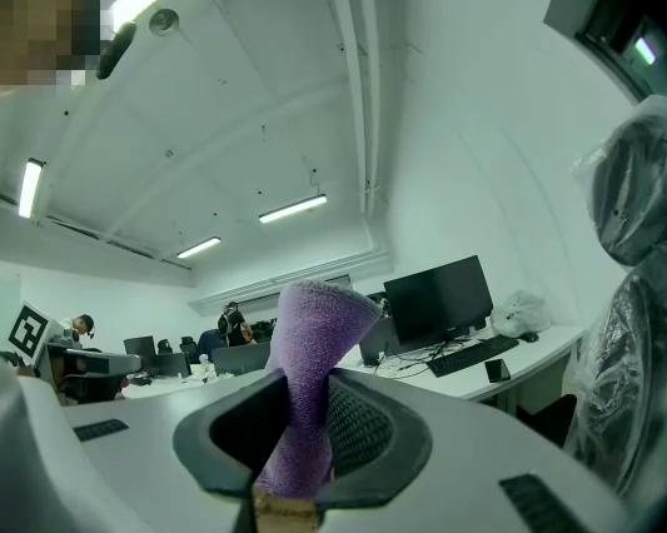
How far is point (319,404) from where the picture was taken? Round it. Around 9 cm.
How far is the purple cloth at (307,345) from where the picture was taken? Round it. Around 9 cm.
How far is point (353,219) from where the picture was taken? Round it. Around 415 cm.
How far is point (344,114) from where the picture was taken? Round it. Around 218 cm.
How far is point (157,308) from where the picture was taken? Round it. Around 323 cm.
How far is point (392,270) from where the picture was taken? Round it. Around 411 cm.
